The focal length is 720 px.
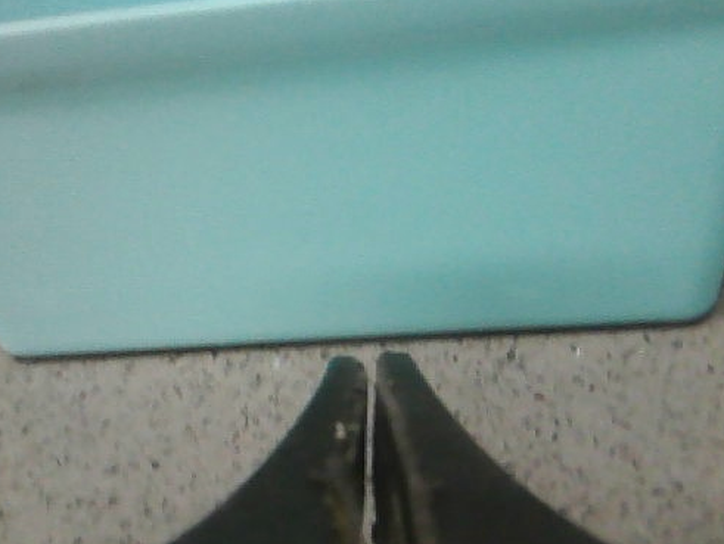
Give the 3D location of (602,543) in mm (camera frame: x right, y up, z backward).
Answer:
(21, -23, -65)

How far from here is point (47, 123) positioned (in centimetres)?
18.3

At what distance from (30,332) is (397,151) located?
133 millimetres

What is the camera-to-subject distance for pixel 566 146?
0.583 ft

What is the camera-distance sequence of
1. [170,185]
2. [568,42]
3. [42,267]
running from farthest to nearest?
[42,267], [170,185], [568,42]

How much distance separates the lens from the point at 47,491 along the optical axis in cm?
19.8

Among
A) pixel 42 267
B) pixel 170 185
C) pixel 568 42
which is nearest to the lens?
pixel 568 42

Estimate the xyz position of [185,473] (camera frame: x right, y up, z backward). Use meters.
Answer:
(-0.047, -0.053, -0.197)

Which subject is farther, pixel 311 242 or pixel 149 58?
pixel 311 242

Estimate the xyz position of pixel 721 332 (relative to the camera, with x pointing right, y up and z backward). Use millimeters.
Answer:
(106, -18, -216)

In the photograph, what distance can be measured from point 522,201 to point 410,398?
10.5cm

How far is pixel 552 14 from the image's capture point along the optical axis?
0.156 metres

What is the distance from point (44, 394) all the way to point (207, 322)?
55 millimetres

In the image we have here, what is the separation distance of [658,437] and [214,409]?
0.398 feet

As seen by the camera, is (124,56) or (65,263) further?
(65,263)

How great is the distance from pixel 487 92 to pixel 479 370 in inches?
3.33

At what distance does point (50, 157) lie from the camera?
0.189m

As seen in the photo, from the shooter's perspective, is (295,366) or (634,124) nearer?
(634,124)

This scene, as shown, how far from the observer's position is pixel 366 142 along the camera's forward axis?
0.180 metres

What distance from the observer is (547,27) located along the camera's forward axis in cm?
15.8

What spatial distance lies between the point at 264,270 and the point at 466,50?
8.6 centimetres

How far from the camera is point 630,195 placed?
186mm

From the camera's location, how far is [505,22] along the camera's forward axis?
158 mm
